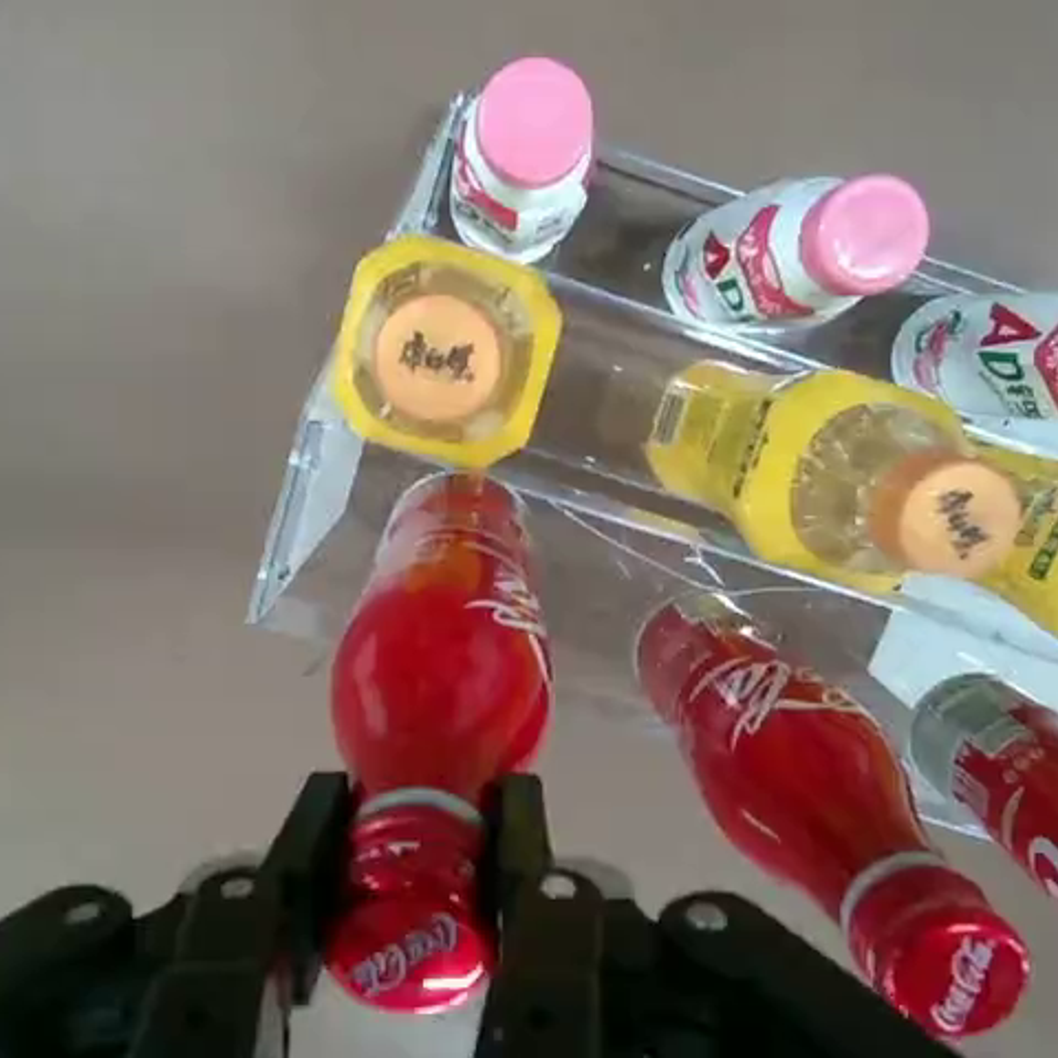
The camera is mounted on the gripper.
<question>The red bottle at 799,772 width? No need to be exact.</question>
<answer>About 4 cm.</answer>
